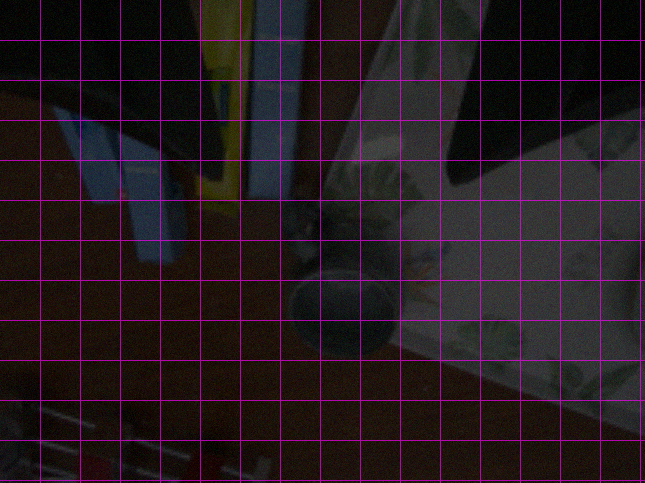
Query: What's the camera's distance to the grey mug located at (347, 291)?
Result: 0.363m
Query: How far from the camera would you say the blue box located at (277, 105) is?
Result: 0.278m
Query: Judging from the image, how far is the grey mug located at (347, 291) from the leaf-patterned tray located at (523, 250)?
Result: 0.157m
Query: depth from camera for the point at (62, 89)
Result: 0.065m
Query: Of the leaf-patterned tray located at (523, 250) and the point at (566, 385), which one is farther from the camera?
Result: the point at (566, 385)
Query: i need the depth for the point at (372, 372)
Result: 0.423m
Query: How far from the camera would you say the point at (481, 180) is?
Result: 0.315m
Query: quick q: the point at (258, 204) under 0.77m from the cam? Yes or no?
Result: yes
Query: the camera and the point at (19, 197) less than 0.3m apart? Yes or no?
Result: no
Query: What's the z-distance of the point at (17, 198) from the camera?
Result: 0.381m
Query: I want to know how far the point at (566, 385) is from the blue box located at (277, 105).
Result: 0.388m
